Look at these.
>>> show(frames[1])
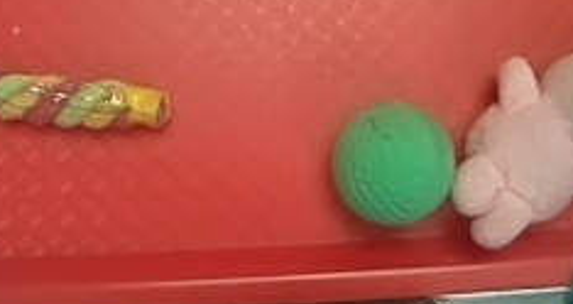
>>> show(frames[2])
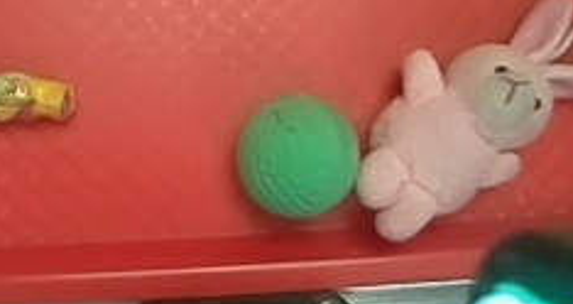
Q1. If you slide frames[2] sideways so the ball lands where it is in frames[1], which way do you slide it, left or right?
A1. right

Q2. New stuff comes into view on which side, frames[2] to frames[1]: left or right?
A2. left

